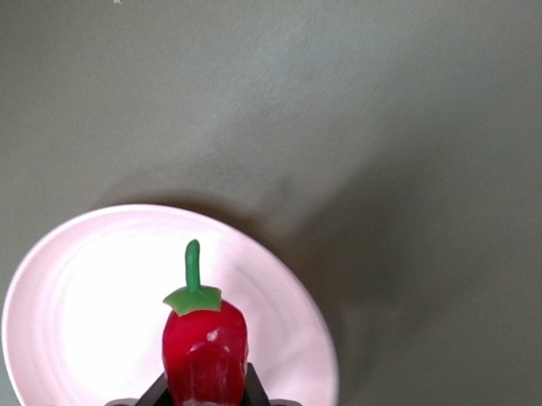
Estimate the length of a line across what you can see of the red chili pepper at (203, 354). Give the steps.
Real size ≈ 2.9 cm
Edges: (162, 354), (247, 354)
Size in the image = 247 - 162 = 85 px
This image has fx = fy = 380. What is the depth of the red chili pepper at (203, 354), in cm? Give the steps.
Distance from the camera = focal length × real size / size in the image = 380 × 2.9 / 85 = 13.0 cm
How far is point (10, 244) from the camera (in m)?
0.24
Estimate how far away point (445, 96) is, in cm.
17.6
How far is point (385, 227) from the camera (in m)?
0.20
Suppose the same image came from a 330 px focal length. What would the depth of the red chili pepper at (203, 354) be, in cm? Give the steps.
Distance from the camera = focal length × real size / size in the image = 330 × 2.9 / 85 = 11.3 cm
